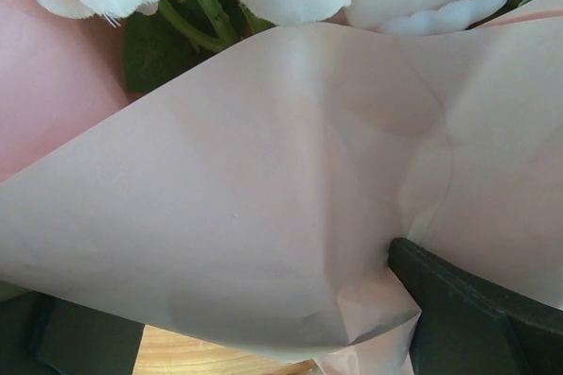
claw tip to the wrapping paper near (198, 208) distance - 5.8 centimeters
